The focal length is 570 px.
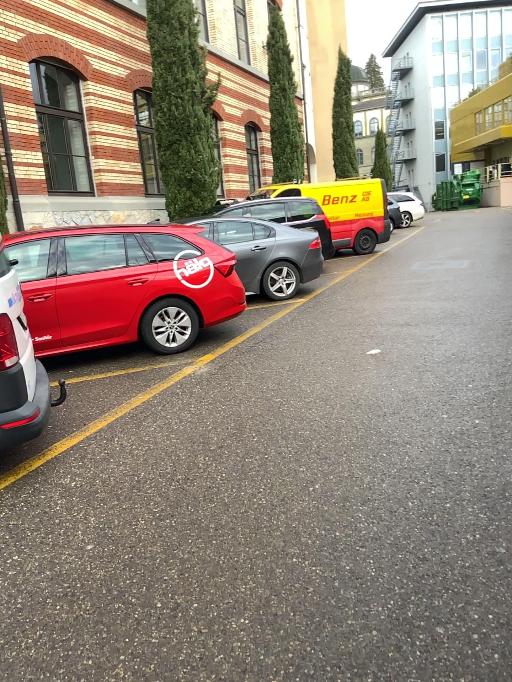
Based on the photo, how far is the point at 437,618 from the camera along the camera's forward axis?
208 cm

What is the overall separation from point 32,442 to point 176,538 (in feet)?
5.50

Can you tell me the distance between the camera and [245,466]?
3.40 meters

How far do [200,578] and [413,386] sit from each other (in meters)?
2.62

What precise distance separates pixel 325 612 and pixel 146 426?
7.38 ft

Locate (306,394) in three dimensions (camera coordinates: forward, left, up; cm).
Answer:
(453, -41, -49)

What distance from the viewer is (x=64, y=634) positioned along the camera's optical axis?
2.15 metres

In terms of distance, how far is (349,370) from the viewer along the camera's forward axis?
4988 mm

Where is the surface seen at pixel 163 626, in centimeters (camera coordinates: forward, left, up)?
(215, 35, -111)

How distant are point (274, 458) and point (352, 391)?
4.14 feet

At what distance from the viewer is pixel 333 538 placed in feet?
8.55

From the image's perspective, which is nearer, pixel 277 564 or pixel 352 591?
pixel 352 591

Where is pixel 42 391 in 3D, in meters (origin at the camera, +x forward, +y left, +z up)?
(3.55, 1.33, -0.36)

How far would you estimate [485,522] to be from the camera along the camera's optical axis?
264 centimetres

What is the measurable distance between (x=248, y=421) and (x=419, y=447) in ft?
4.03

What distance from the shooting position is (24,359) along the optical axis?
3.44 m

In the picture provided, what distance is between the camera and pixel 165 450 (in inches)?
146

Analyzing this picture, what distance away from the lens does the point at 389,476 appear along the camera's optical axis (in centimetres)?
313

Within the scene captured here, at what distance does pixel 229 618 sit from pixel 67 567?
2.79 ft
